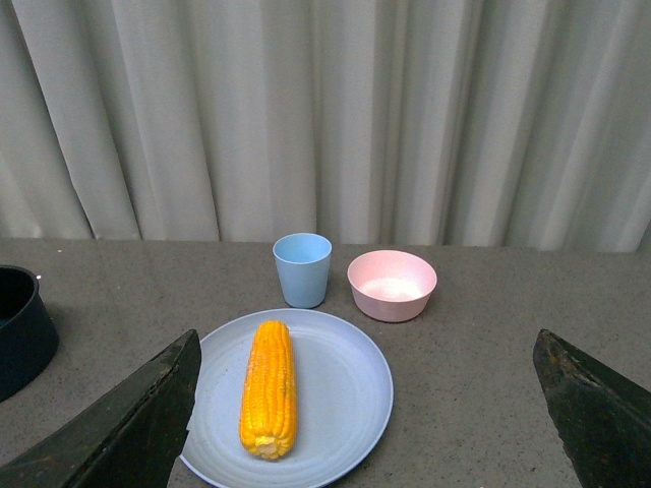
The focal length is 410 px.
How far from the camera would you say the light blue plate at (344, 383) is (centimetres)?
43.3
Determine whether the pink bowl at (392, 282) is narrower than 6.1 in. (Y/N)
Y.
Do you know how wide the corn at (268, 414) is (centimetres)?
4.8
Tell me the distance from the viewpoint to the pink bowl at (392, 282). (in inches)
23.4
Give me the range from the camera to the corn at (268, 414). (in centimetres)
35.1
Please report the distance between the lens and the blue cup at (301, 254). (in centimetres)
56.9
